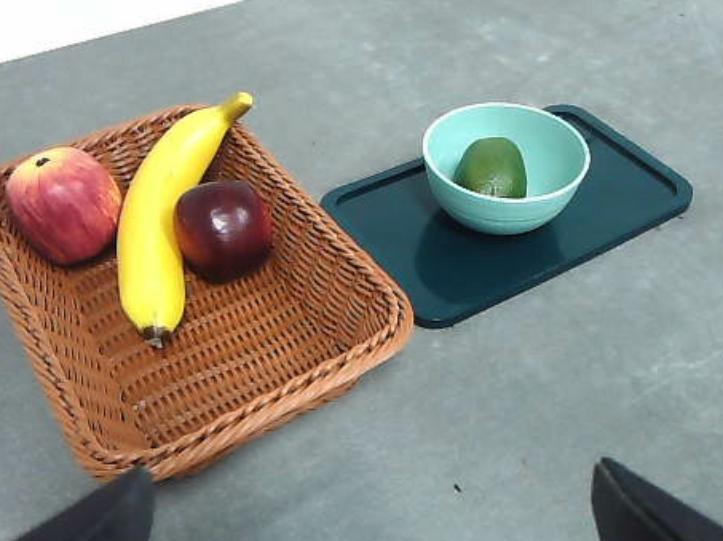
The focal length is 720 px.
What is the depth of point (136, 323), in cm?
44.6
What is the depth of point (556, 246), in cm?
54.3
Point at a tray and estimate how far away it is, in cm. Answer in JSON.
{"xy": [454, 272], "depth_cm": 52.4}
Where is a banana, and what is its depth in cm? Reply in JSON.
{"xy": [149, 256], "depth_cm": 46.9}
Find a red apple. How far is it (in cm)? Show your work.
Pixel: (64, 197)
Edge pixels: (37, 155), (97, 255)
Apparent size = sqrt((97 - 37)^2 + (255 - 155)^2) = 117 px
Real size ≈ 7.5 cm
Distance from the camera = focal length * real size / apparent size = 720 * 7.5 / 117 = 46.2 cm
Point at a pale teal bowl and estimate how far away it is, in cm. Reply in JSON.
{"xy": [553, 149], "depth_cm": 55.5}
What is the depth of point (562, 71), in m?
0.72
